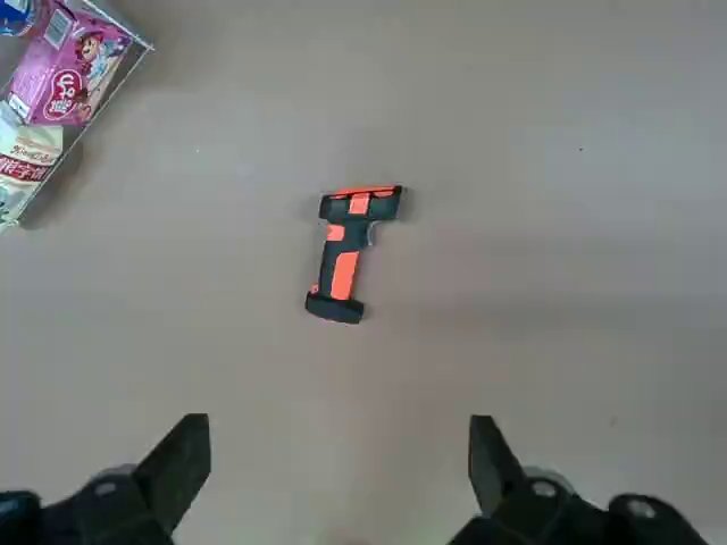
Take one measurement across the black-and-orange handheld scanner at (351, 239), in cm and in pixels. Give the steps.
Real size ≈ 18.3 cm
Opposite edges: (334, 321), (363, 188)
Size in pixels = √((363 - 334)² + (321 - 188)²) = 136 px
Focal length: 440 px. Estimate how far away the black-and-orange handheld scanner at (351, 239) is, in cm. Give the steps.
Distance from the camera = focal length · real size / size in pixels = 440 · 18.3 / 136 = 59.2 cm
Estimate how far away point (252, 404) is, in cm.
65.7
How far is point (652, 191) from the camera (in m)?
0.576
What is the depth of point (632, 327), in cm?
61.0
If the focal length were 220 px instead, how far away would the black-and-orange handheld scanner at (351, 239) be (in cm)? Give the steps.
Distance from the camera = focal length · real size / size in pixels = 220 · 18.3 / 136 = 29.6 cm
